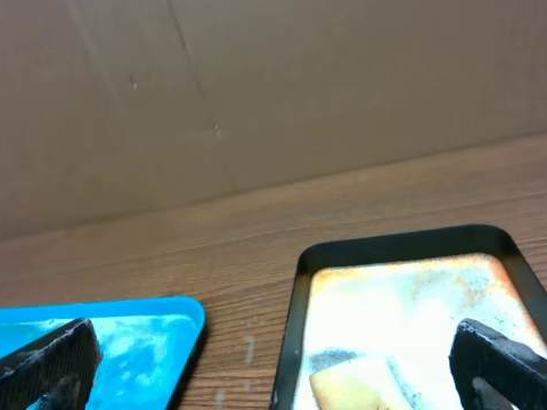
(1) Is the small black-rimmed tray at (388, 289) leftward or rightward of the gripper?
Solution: right
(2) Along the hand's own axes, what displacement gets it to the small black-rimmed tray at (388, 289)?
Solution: 105 mm to the right / 142 mm down / 205 mm forward
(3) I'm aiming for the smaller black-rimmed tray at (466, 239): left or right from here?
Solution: right
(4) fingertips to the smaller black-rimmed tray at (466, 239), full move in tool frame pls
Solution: 181 mm to the right / 103 mm down / 230 mm forward
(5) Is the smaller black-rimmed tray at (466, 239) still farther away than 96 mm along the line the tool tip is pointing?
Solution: yes
